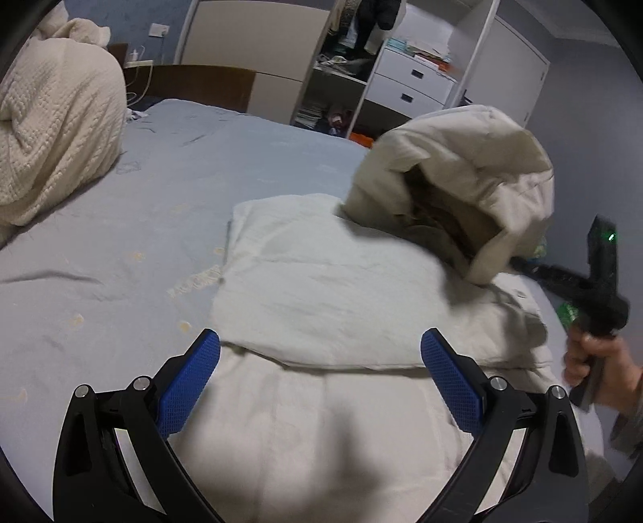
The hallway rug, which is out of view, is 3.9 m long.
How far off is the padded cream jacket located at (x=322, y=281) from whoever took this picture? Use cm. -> 23.9
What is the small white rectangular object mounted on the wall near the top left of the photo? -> It is an electrical wall outlet.
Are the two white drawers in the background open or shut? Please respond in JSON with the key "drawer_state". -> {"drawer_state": "shut"}
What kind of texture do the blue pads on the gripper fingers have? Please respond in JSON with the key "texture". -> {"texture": "bumpy"}
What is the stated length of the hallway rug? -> 3.9 m
